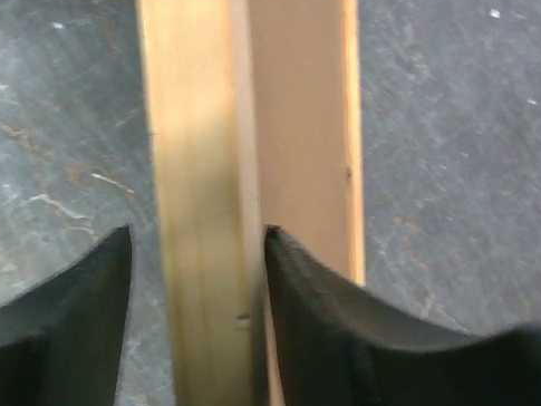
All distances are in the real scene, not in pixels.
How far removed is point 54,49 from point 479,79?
0.385 meters

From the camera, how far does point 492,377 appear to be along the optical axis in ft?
0.138

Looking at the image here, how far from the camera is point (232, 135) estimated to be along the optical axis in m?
0.115

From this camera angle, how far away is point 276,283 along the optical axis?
0.127 m

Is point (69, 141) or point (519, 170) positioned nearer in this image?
point (69, 141)

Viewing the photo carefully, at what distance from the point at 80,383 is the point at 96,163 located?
0.284 m

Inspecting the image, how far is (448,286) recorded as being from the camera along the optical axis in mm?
503

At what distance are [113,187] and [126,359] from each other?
0.451 ft

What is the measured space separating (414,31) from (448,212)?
0.567ft

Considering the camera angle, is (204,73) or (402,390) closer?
(402,390)

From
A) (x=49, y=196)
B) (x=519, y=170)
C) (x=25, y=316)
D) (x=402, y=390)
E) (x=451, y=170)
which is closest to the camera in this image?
(x=402, y=390)

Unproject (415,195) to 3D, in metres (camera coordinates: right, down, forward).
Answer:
(0.132, -0.007, 0.470)

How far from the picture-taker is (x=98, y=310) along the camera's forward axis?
9.5 cm

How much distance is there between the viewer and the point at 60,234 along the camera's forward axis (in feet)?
1.114

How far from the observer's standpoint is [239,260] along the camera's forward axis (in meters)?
0.121

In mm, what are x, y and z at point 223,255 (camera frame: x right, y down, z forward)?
(-12, 13, 120)

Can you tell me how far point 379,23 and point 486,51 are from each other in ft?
0.401

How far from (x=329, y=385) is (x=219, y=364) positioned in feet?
0.176

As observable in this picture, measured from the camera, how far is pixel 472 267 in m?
0.512

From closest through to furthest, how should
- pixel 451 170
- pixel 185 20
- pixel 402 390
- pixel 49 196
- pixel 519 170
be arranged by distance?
pixel 402 390 < pixel 185 20 < pixel 49 196 < pixel 451 170 < pixel 519 170

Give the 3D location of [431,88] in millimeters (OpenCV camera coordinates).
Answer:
(145, -105, 462)

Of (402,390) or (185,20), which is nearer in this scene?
(402,390)

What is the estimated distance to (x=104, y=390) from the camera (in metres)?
0.104
